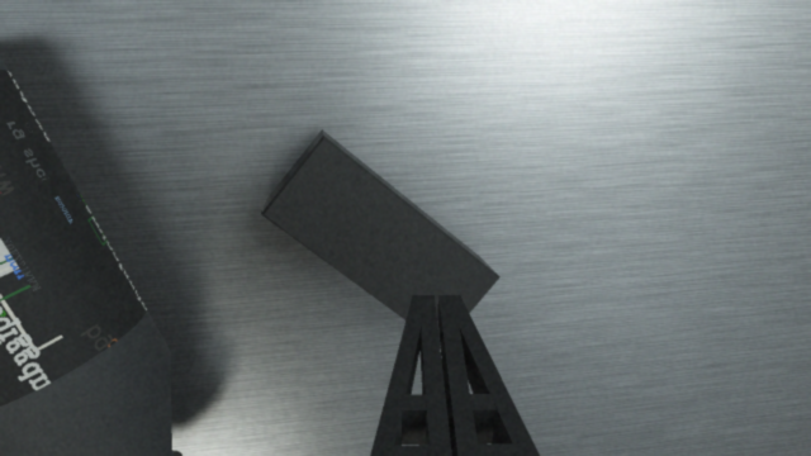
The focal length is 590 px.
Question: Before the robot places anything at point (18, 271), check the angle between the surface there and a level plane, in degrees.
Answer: 35

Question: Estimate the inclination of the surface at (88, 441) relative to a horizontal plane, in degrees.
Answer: 32

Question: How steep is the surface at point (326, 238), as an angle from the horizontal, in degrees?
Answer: 0

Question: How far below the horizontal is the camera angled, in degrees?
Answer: 74

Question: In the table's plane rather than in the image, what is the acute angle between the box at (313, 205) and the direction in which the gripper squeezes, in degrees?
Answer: 40

